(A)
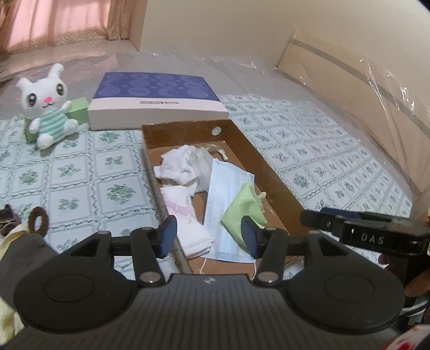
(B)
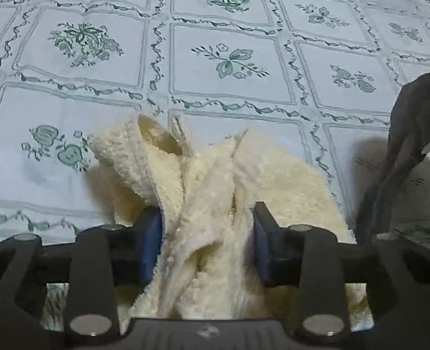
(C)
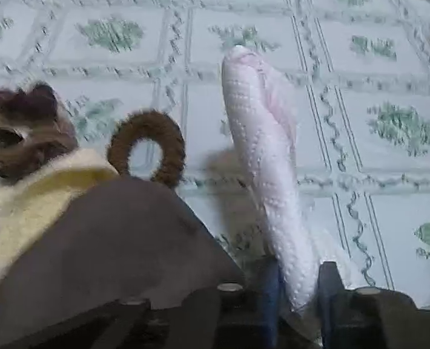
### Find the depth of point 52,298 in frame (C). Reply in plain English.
About 122 mm.

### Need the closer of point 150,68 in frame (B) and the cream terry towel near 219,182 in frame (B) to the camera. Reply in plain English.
The cream terry towel near 219,182 in frame (B) is the nearer one.

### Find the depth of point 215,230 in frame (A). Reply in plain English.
Roughly 305 mm.

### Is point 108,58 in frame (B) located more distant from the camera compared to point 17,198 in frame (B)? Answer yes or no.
yes

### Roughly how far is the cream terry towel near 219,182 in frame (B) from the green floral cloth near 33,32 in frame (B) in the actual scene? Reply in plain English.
They're about 181 mm apart.

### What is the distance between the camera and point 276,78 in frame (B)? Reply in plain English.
It's 268 mm away.

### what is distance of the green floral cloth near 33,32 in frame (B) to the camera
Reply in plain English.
Close to 237 mm.

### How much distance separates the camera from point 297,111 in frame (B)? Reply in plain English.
Roughly 253 mm.

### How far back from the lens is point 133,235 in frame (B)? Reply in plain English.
109 mm.

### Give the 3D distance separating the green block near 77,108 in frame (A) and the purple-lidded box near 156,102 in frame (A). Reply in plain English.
That's roughly 212 mm.

